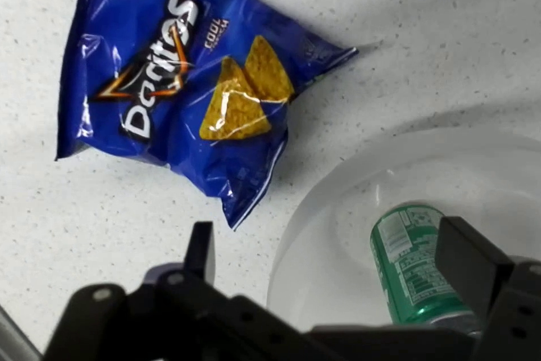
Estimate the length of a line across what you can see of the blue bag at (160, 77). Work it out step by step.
True size ≈ 13.1 cm
Edge pixels: (68, 41), (286, 128)
Size in the image = √((286 − 68)² + (128 − 41)²) = 235 px
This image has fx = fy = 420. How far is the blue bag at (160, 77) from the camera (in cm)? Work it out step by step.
Depth = focal length × true size ÷ size in the image = 420 × 13.1 ÷ 235 = 23.4 cm
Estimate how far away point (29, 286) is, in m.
0.365
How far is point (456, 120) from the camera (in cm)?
26.5
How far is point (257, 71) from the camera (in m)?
0.216
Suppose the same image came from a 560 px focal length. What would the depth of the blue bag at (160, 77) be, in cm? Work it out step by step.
Depth = focal length × true size ÷ size in the image = 560 × 13.1 ÷ 235 = 31.2 cm
